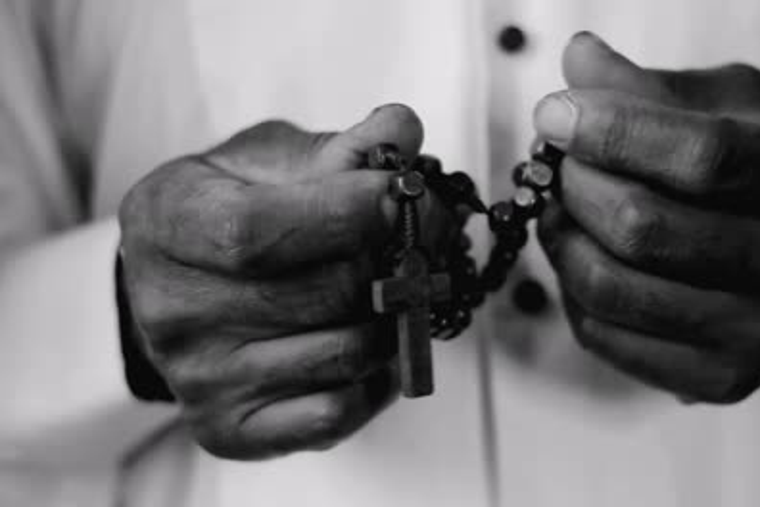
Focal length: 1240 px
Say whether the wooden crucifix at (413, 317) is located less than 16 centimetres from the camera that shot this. No.
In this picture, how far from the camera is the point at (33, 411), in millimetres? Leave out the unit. 462
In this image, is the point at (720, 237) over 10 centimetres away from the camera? Yes.
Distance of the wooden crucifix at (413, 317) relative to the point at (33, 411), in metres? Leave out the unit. 0.197
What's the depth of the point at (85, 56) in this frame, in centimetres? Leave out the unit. 48.1
